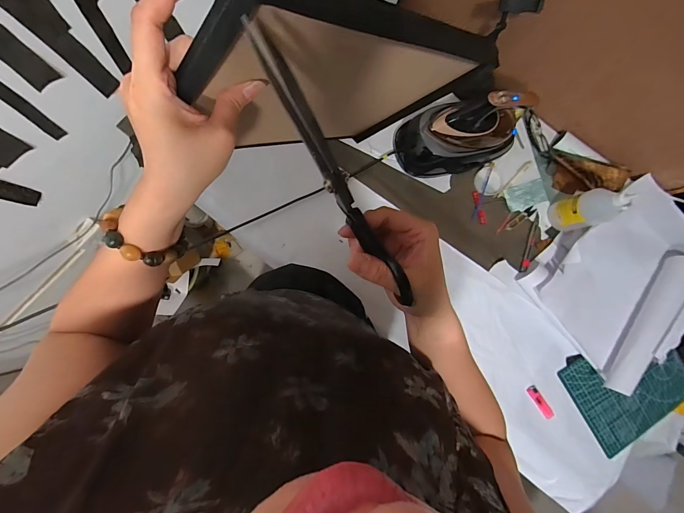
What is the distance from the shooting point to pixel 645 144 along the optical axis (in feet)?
2.820

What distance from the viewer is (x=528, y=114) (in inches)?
35.75

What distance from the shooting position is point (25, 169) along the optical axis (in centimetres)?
67.3

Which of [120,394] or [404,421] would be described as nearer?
[120,394]

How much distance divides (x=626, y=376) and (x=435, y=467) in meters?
0.772

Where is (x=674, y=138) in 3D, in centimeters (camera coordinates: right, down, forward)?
(75.4, -27.0, 80.1)

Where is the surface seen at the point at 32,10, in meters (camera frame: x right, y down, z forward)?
(-0.483, -0.384, 0.483)

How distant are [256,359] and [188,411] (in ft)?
0.192

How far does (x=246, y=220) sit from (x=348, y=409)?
62.3 cm

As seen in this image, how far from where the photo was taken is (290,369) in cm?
26.1

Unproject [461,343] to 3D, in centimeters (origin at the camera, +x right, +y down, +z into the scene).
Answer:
(12.5, 9.1, 36.8)

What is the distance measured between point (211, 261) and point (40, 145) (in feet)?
1.962

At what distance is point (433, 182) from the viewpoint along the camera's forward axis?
0.856 meters

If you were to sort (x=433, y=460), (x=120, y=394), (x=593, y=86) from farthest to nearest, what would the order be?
(x=593, y=86)
(x=433, y=460)
(x=120, y=394)

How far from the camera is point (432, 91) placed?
1.448ft

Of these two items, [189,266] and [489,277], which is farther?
[189,266]

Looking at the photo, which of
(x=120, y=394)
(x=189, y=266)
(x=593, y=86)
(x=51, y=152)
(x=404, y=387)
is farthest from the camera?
(x=189, y=266)

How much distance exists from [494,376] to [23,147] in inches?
44.42

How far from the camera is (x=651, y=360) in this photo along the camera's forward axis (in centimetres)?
77.5

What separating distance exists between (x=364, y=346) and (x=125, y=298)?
0.760 ft

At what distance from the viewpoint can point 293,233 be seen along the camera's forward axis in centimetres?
78.8

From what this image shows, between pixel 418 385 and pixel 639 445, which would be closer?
pixel 418 385

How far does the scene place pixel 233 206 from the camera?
2.522 ft
